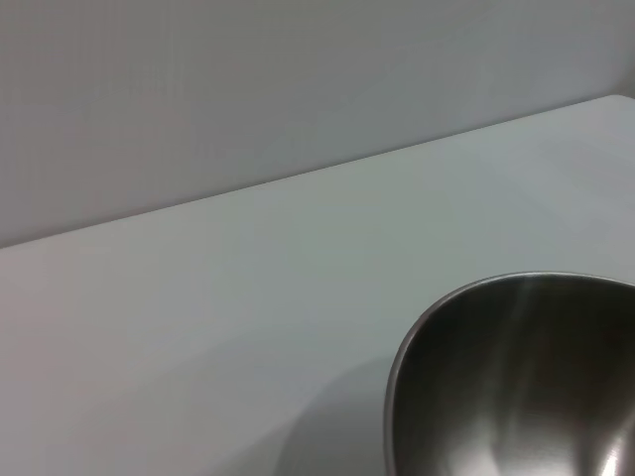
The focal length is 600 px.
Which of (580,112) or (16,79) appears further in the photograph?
(580,112)

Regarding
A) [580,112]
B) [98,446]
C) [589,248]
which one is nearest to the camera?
[98,446]

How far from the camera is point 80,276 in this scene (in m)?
0.378

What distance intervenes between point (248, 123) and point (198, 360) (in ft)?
0.628

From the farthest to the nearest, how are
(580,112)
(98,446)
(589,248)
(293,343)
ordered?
(580,112), (589,248), (293,343), (98,446)

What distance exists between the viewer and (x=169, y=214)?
44.5 cm

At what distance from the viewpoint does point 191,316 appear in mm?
368

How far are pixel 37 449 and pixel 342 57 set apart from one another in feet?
1.120

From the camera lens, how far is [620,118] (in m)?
0.753

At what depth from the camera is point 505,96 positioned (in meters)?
0.661

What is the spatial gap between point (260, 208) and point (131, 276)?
12.4 centimetres

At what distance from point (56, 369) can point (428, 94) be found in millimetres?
407

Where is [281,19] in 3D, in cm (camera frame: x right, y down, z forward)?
(-2.0, -15.2, 41.7)

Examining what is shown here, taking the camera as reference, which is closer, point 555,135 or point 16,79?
point 16,79

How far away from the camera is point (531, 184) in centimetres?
57.3

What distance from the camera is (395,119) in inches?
22.22

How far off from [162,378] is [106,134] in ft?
0.518

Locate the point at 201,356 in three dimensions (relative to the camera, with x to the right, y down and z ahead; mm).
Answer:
(-62, 66, 345)

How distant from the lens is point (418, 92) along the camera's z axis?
0.560 meters

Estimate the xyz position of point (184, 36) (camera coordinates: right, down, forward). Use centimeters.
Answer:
(-7.8, -12.7, 37.6)

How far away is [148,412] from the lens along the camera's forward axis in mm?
310

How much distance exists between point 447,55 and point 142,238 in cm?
32.4

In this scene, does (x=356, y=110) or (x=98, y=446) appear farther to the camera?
(x=356, y=110)
